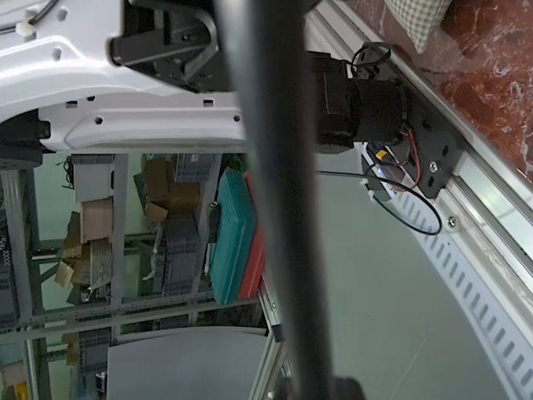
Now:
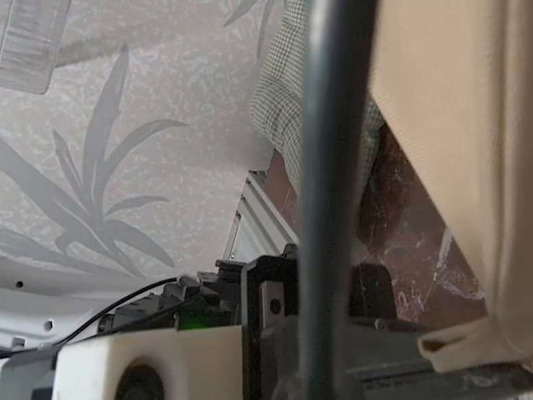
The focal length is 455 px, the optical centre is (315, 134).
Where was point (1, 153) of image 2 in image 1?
out of view
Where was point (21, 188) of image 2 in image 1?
out of view
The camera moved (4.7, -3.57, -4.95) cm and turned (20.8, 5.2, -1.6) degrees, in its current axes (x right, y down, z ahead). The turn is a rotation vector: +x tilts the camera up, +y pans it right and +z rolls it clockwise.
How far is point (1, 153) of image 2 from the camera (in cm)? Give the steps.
Same point in image 1: out of view, so can't triangulate
Depth ≈ 64.7 cm
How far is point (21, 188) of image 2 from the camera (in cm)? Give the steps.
Same point in image 1: out of view, so can't triangulate
Depth ≈ 67.0 cm
